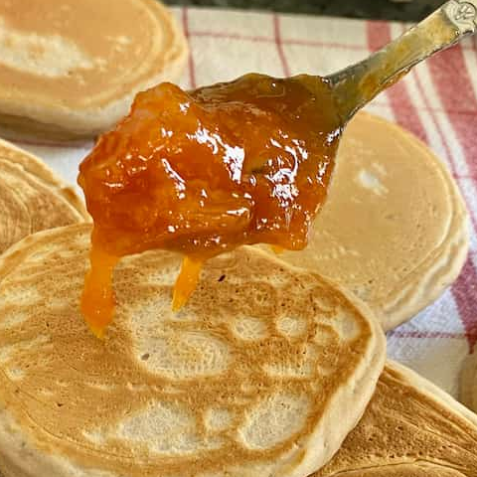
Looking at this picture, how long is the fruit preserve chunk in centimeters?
5.9

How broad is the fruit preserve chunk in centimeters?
3.8

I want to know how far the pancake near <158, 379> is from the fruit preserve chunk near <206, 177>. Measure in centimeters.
4.6

